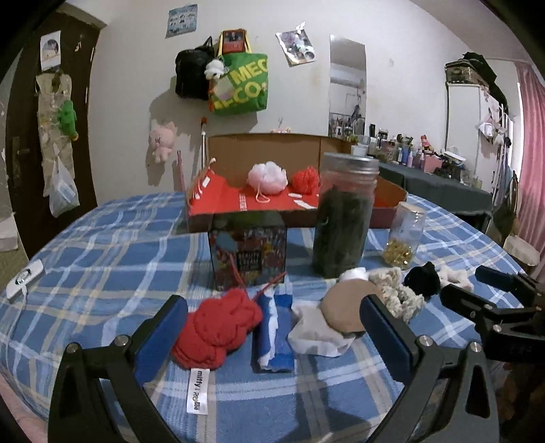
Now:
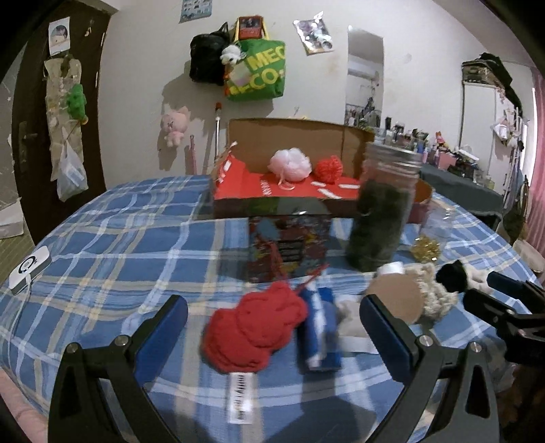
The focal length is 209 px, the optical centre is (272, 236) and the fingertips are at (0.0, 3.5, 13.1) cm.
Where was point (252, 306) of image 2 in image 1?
[207, 309]
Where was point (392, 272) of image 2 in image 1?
[354, 278]
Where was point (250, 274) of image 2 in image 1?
[216, 283]
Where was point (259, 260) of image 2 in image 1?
[222, 270]
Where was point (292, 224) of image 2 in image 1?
[248, 236]
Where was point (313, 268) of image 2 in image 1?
[275, 276]
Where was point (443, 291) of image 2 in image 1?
[409, 295]
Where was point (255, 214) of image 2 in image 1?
[215, 228]
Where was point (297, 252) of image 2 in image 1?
[256, 262]
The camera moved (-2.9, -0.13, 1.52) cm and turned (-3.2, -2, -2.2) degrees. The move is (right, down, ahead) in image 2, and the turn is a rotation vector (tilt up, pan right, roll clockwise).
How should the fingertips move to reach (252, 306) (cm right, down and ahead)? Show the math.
In image 1: (207, 309)
Lens distortion: too large to triangulate
Depth by eye: about 12.5 cm
Right of the camera: about -1.3 cm
Down from the camera: about 4.4 cm
Offset = (right, down, depth) - fingertips = (-1.3, 4.4, 12.5) - (0.0, 3.5, 13.1) = (-1.3, 0.9, -0.6) cm
Between the fingers? yes
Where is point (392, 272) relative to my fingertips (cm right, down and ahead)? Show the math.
In image 1: (354, 278)
Lens distortion: too large to triangulate
Depth by eye: about 17.1 cm
Right of the camera: about 11.2 cm
Down from the camera: about 3.4 cm
Offset = (right, down, depth) - fingertips = (11.2, 3.4, 17.1) - (0.0, 3.5, 13.1) = (11.2, -0.1, 4.0) cm
Between the fingers? no
